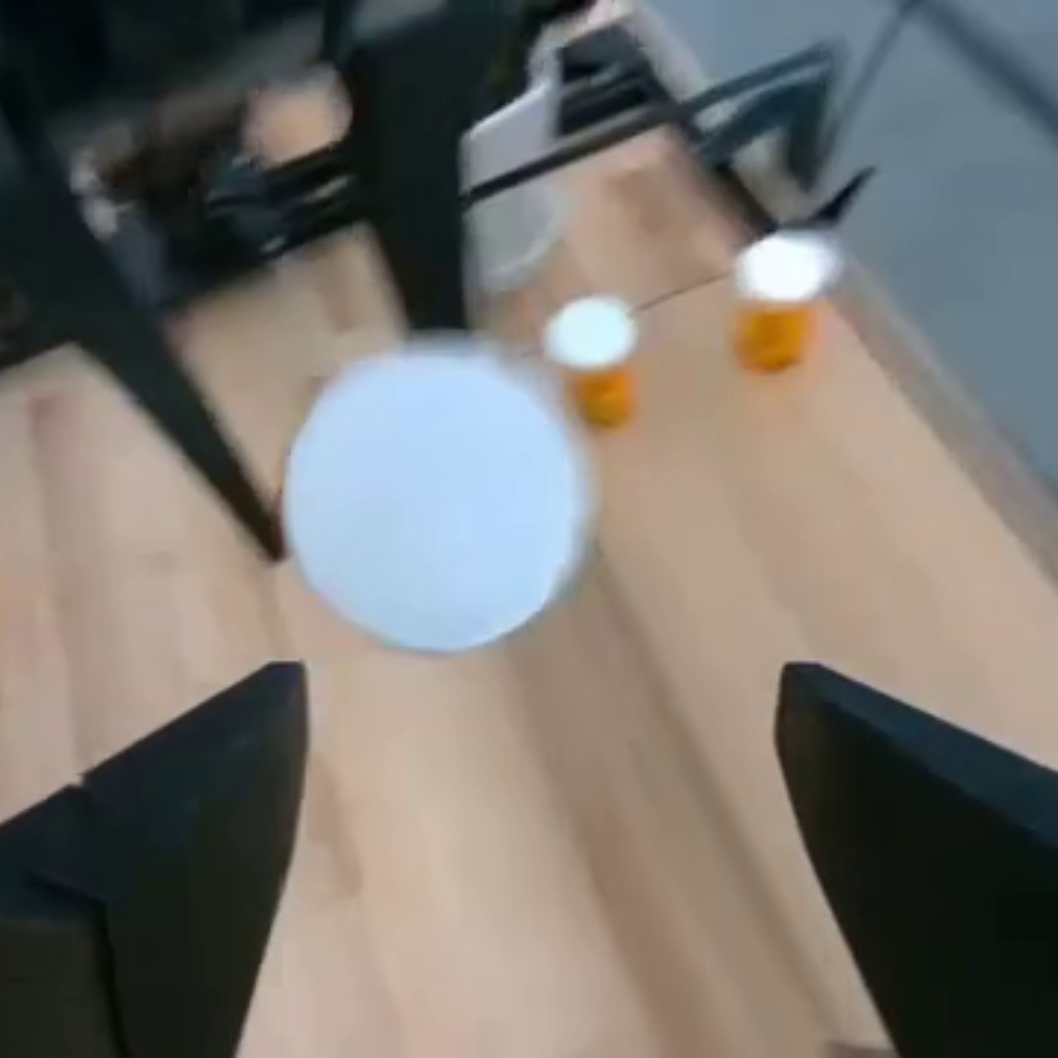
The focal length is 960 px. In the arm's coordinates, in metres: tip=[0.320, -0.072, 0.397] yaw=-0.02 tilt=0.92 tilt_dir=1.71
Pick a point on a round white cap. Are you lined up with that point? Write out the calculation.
Round white cap: pixel (433, 495)
Going straight down, the gripper lands at: (655, 1015)
Offset right in the image ≈ -0.018 m
Offset up in the image ≈ 0.038 m
Image right, in the arm's axes = (cos(yaw), sin(yaw)) = (cos(-0.02), sin(-0.02)) = (1.000, -0.020)
Image up, in the arm's axes = (-sin(yaw), cos(yaw)) = (0.020, 1.000)
Move = offset right × image right + offset up × image up = -0.018 × (1.000, -0.020) + 0.038 × (0.020, 1.000) = (-0.017, 0.038) m
Target = tip + move = (0.320, -0.072) + (-0.017, 0.038) = (0.303, -0.034) m
Length of the move = √((-0.017)² + 0.038²) = 0.042 m
Lined up (within 0.02 m)? 0.042 ≥ 0.02, so no
